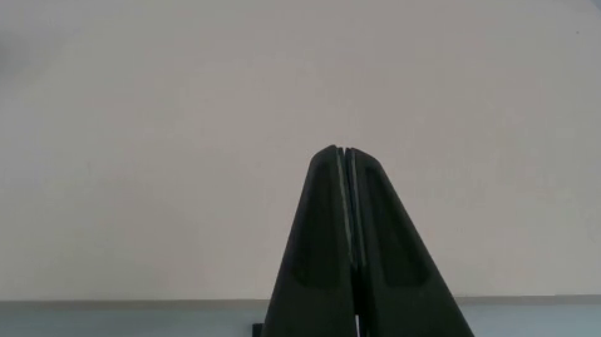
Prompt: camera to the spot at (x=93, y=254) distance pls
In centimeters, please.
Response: 32.9 centimeters

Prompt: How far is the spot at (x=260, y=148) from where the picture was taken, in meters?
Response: 0.395 meters

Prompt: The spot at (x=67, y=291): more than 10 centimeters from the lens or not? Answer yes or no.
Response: yes

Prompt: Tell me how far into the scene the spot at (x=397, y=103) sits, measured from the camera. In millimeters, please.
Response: 430 millimeters

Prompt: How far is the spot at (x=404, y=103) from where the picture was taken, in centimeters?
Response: 43.0 centimeters

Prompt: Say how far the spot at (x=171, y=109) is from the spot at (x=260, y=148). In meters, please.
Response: 0.112 meters

